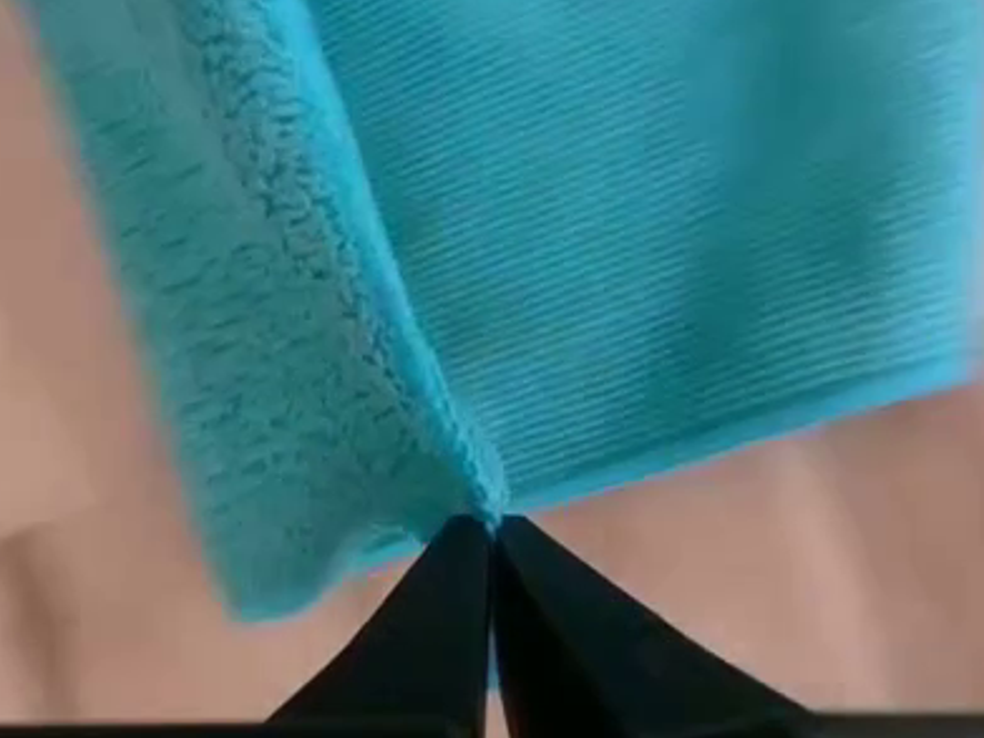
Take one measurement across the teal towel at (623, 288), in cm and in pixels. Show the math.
True span ≈ 15.2 cm
Endpoints: (124, 288), (980, 288)
Span in pixels = 980 - 124 = 856 px
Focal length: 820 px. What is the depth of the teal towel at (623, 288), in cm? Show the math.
Depth = focal length × true span / span in pixels = 820 × 15.2 / 856 = 14.6 cm
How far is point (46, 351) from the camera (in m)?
0.179
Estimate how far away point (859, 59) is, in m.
0.135
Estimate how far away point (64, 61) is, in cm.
15.7
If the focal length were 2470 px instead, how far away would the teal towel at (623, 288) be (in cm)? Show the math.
Depth = focal length × true span / span in pixels = 2470 × 15.2 / 856 = 43.9 cm
